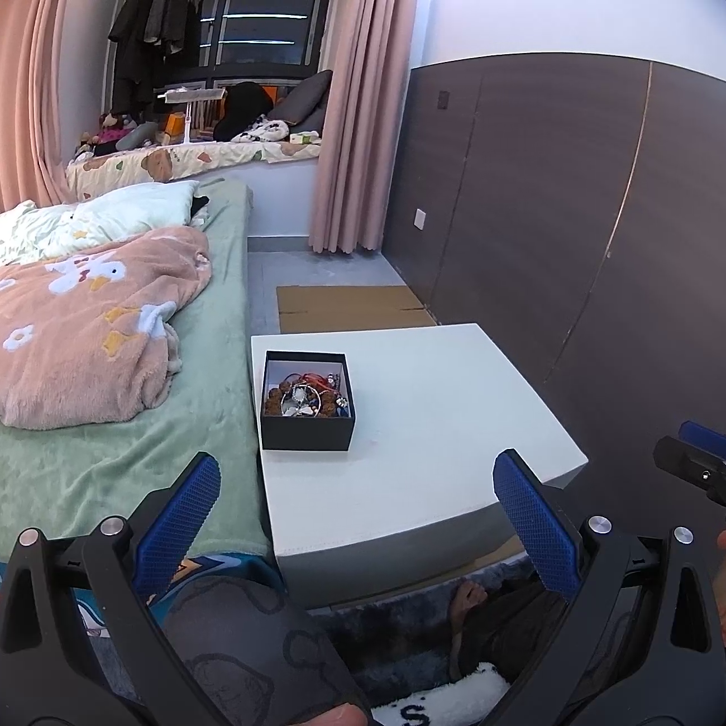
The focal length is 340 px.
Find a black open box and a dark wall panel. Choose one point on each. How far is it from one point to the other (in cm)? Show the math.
Black open box: at (306, 430), depth ≈ 37.7 cm
Dark wall panel: at (605, 223), depth ≈ 64.3 cm
Offset across the image ≈ 80.2 cm
Depth offset = 64.3 − 37.7 = 26.6 cm
Total distance = √(offset across the image² + depth offset²) = √(80.2² + 26.6²) = 84.5 cm
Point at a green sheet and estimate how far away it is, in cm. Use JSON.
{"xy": [75, 463], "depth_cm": 31.2}
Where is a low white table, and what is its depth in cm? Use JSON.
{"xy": [439, 424], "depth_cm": 46.2}
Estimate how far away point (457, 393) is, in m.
0.52
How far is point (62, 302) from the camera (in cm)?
43.3
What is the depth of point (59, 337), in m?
0.37
